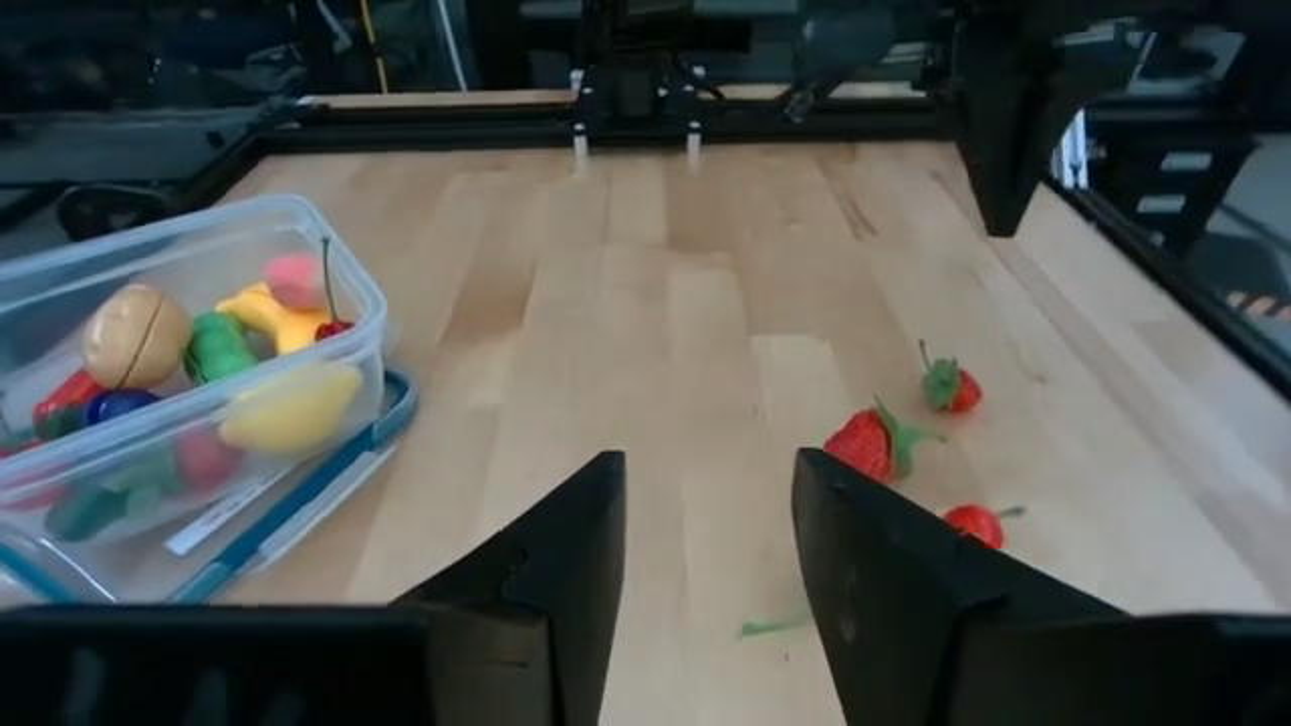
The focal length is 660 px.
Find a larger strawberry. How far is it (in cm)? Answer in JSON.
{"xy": [872, 444], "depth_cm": 29.6}
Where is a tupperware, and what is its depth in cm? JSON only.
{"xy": [198, 255], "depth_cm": 35.4}
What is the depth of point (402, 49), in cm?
237.1
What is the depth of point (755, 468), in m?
0.312
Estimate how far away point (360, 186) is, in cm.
56.3
